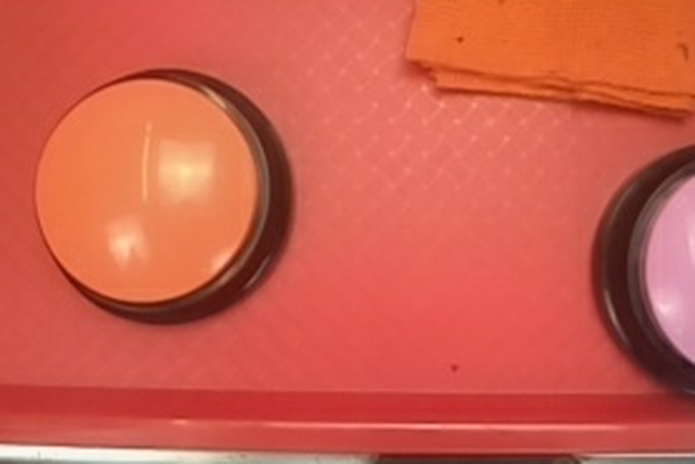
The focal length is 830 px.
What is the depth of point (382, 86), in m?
0.296
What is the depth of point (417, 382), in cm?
29.0
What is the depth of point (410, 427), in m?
0.274
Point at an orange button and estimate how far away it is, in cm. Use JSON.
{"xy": [149, 184], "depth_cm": 25.8}
